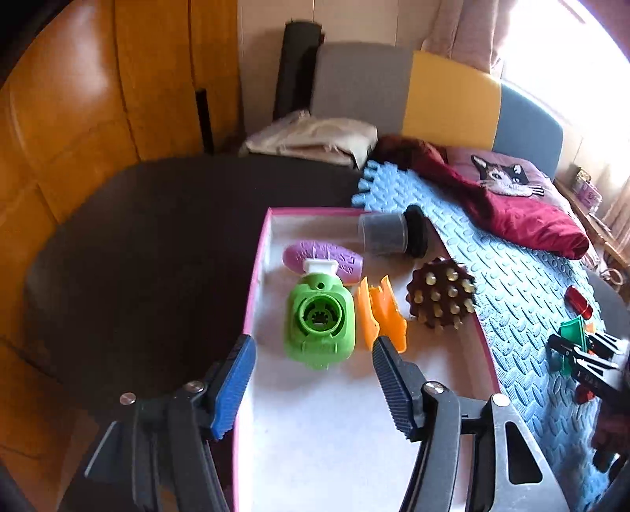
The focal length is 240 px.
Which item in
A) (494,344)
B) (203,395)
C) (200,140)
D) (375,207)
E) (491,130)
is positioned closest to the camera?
(203,395)

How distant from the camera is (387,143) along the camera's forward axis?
0.641 metres

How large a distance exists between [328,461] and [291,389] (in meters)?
0.061

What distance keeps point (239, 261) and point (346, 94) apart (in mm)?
864

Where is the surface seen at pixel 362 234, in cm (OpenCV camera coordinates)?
(4.8, -3.9, 23.0)

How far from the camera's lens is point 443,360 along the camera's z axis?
17.7cm

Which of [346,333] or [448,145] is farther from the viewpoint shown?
[448,145]

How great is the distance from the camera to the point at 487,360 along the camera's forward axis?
5.89 inches

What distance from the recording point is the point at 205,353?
194 millimetres

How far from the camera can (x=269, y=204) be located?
0.340m

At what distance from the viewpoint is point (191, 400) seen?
0.214 feet

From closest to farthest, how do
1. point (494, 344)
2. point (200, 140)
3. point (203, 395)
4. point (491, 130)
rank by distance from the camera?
point (203, 395) → point (494, 344) → point (491, 130) → point (200, 140)

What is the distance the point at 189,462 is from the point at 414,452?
16.1 centimetres

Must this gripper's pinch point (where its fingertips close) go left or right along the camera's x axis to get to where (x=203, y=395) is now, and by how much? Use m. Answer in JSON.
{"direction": "left", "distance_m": 0.038}

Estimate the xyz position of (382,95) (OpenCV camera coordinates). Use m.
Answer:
(0.264, -0.678, 0.703)

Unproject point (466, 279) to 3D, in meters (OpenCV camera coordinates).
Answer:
(0.124, 0.004, 0.168)

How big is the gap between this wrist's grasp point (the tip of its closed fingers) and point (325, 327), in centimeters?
3.2

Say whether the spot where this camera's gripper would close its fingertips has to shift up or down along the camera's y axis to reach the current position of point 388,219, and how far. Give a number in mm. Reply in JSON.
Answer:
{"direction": "up", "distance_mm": 89}

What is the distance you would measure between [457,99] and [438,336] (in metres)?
0.926

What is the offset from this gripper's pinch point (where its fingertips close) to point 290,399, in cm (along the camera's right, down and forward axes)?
(-1.6, 5.6, 2.9)

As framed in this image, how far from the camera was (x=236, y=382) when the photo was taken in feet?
0.283

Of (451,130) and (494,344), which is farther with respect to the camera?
(451,130)

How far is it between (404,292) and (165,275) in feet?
0.883

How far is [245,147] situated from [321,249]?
0.505 meters

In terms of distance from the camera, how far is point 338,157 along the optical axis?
484 mm

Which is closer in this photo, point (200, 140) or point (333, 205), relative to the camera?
point (333, 205)

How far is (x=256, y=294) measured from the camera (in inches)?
7.76
